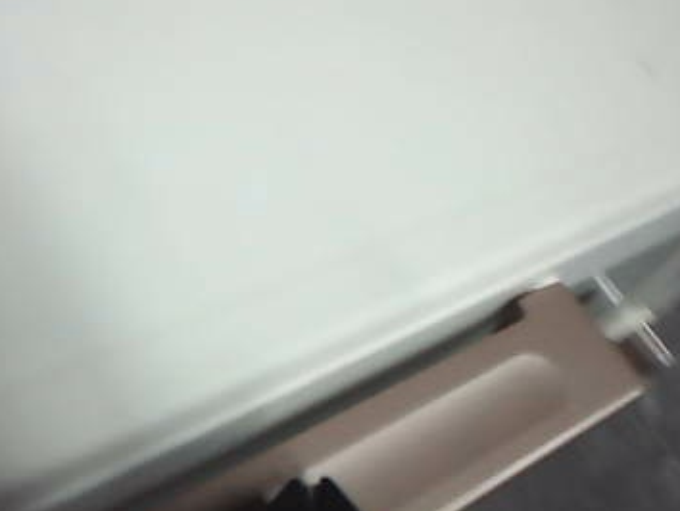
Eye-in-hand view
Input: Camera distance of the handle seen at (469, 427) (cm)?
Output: 14.0 centimeters
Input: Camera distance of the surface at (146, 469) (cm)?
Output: 11.7 centimeters
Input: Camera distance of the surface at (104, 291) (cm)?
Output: 12.2 centimeters
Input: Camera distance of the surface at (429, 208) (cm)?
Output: 14.9 centimeters
